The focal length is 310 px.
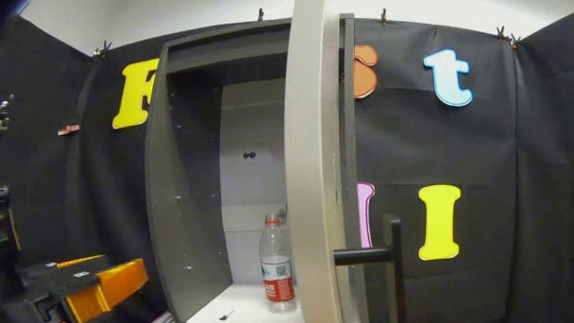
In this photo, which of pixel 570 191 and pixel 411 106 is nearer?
pixel 570 191

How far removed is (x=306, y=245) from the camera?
10.9cm

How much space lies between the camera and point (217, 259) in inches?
28.98

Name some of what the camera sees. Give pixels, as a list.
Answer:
- door handle (393, 293)

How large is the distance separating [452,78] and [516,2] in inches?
31.14

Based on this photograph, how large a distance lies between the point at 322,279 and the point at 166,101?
0.568m

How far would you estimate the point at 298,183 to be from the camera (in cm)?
11.1

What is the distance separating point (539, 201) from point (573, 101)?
0.450 meters

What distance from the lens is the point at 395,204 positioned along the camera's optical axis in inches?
39.99

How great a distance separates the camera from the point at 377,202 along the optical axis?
102.4 centimetres

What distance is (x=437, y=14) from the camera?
110.2 cm

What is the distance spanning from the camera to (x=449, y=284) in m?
0.963

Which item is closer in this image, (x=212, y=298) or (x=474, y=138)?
(x=212, y=298)

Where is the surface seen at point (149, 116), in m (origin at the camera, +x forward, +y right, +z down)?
(0.520, -0.265, -0.097)

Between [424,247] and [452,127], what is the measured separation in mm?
540

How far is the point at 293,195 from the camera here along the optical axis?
0.366 feet

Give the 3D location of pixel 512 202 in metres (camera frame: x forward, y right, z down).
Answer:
(0.941, 0.881, 0.173)

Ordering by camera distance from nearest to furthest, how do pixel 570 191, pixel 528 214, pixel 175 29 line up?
pixel 570 191
pixel 528 214
pixel 175 29
